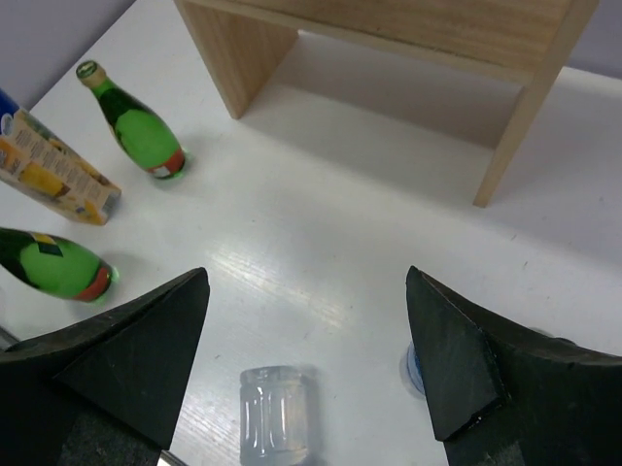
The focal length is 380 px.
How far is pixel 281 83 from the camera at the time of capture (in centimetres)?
62.3

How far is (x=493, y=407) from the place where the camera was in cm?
7.3

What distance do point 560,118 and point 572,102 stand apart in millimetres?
36

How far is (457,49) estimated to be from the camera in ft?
1.044

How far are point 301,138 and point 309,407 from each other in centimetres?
36.6

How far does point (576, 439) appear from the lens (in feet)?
0.178

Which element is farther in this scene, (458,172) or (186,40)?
(186,40)

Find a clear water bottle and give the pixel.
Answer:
[274,425]

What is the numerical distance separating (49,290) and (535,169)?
620 mm

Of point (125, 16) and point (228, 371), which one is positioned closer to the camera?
point (228, 371)

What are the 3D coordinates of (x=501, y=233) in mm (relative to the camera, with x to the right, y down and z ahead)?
(225, 3, 468)

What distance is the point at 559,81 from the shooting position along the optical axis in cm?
55.0

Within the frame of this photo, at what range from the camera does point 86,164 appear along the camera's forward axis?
1.679ft

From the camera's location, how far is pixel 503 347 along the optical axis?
7.4 cm

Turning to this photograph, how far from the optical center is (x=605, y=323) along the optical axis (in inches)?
16.17

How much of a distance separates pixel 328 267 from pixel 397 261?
0.281 feet

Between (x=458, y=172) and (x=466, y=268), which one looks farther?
(x=458, y=172)

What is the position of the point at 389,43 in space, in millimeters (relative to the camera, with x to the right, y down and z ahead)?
(63, -168, 339)
